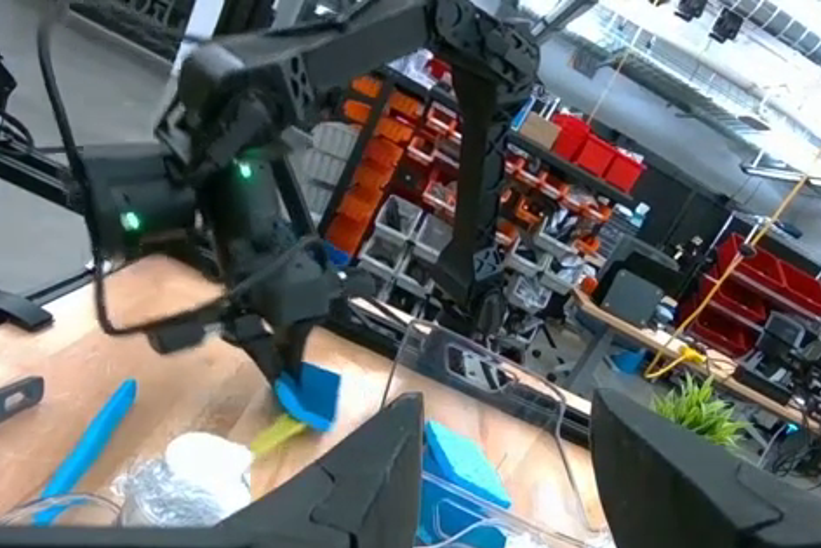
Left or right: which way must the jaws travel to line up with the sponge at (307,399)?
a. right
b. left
b
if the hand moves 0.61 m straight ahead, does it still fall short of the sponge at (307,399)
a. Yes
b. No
b
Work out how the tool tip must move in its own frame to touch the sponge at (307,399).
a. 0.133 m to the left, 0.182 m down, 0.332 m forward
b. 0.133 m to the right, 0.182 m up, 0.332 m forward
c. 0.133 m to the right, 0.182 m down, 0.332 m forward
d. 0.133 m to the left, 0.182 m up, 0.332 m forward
a
